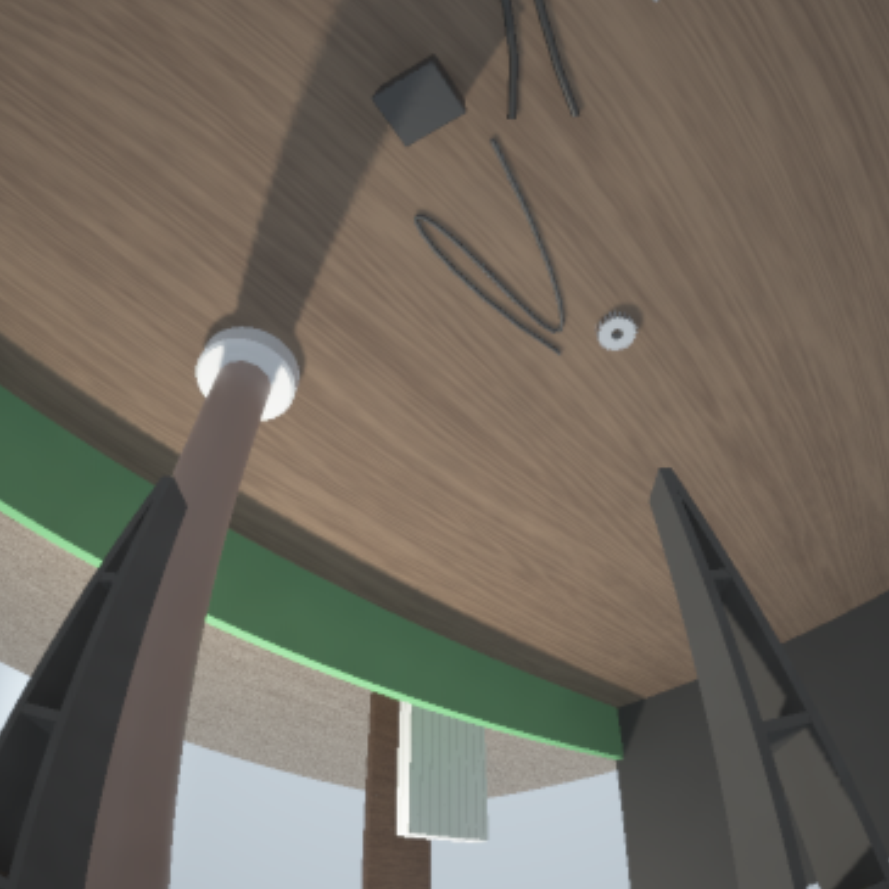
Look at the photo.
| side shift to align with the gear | Right 136mm. |
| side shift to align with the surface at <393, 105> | Left 23mm. |
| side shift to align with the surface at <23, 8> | Left 291mm. |
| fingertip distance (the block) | 255mm. |
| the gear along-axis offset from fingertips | 307mm. |
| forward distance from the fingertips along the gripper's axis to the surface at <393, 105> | 250mm. |
